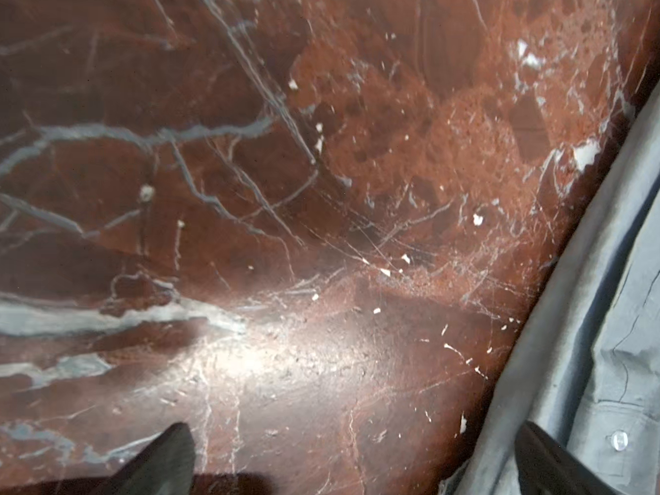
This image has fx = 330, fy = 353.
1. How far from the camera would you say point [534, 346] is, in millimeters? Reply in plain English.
Relative to the camera, point [534, 346] sits at a depth of 174mm.
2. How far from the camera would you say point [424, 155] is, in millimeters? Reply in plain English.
Relative to the camera, point [424, 155] sits at a depth of 140mm.
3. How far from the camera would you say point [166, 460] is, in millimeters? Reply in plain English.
Relative to the camera, point [166, 460] sits at a depth of 85mm.
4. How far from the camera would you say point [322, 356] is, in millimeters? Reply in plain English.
Relative to the camera, point [322, 356] sits at a depth of 145mm.
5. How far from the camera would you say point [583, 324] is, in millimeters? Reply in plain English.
Relative to the camera, point [583, 324] sits at a depth of 172mm.
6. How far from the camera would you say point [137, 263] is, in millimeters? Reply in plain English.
Relative to the camera, point [137, 263] sits at a depth of 114mm.
